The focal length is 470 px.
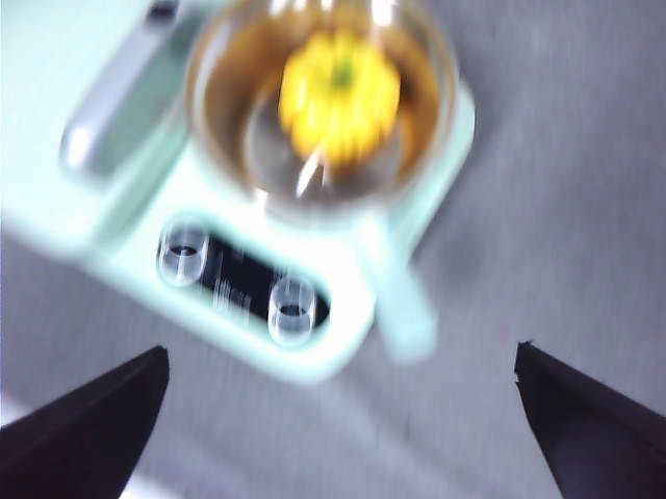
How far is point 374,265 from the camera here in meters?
0.281

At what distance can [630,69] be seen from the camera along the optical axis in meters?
0.417

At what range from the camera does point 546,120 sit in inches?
16.18

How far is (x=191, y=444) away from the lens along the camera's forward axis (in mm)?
376

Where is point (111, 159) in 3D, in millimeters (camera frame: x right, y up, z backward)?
(-147, 57, -301)

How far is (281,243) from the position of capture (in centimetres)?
34.0

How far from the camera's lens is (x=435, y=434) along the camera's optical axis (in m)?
0.378

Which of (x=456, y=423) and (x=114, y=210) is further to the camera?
(x=456, y=423)

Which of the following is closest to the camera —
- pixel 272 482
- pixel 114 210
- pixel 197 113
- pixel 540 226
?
pixel 197 113

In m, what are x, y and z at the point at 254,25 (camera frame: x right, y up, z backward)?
(-0.053, 0.136, -0.287)

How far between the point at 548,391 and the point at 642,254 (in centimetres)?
36.1

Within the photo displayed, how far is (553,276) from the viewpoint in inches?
15.53

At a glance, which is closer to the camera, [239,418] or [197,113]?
[197,113]

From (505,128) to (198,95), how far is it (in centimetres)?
26.7

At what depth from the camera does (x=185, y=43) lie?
0.974ft

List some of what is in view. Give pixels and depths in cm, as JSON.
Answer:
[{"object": "pumpkin", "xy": [340, 96], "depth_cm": 29.5}]

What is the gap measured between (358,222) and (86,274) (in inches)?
9.89
